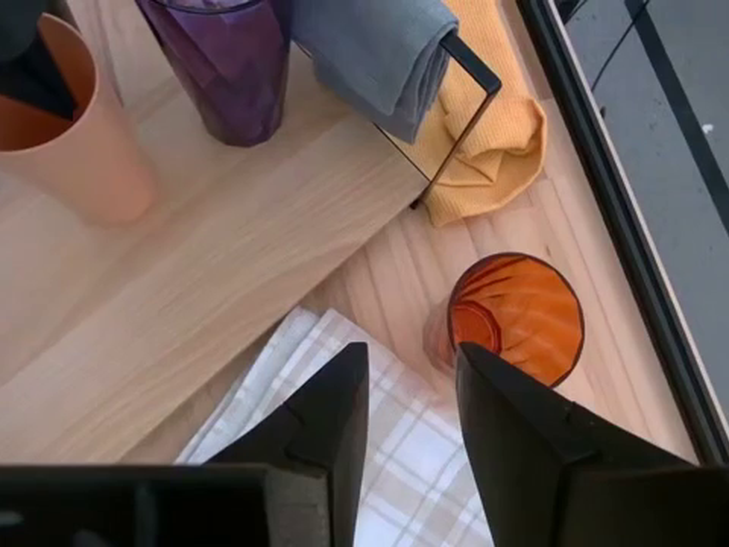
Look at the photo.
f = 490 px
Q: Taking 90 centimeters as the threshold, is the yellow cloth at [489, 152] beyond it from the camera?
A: no
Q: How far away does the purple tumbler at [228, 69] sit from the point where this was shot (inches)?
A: Close to 10.7 inches.
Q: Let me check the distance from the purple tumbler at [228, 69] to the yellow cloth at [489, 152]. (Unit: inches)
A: Around 9.5 inches, point to point.
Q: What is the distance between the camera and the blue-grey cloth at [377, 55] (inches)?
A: It's 11.0 inches away.
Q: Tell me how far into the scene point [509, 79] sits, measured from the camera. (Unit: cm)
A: That's 44.7 centimeters.
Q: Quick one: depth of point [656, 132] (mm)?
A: Roughly 1476 millimeters.
